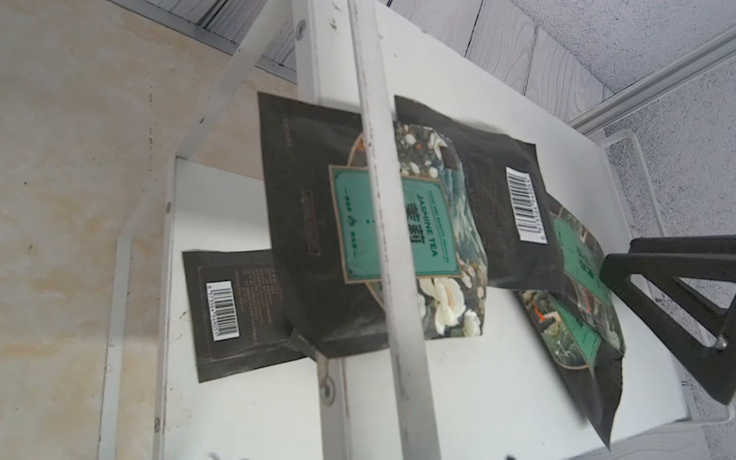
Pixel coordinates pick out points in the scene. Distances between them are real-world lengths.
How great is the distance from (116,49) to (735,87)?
0.878 meters

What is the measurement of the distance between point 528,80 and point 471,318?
2.232ft

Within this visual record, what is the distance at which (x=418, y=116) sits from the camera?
18.2 centimetres

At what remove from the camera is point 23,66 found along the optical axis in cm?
40.1

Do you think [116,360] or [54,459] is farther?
[116,360]

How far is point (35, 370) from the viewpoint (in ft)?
1.105

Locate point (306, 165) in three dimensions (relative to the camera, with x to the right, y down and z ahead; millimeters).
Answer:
(-19, -19, 137)

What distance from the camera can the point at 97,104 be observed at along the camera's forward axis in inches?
17.08

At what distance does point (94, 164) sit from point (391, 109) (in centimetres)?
36.2

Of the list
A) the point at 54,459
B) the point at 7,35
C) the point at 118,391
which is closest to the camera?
the point at 54,459

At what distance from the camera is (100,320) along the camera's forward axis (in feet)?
1.237

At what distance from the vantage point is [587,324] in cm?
20.9

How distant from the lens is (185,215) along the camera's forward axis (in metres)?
0.290

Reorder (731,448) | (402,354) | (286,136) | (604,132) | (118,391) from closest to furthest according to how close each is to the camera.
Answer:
(402,354)
(286,136)
(118,391)
(731,448)
(604,132)

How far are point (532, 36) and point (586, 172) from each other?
426 millimetres

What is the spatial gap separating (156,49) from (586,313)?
1.674 feet

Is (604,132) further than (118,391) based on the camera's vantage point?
Yes

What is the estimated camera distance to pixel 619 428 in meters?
0.221

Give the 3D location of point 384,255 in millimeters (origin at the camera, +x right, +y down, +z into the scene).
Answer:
(4, 6, 115)

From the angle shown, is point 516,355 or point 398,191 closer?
point 398,191

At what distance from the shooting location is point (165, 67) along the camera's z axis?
0.498 m

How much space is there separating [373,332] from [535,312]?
0.299ft

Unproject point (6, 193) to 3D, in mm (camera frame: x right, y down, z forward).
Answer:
(-305, -28, 361)
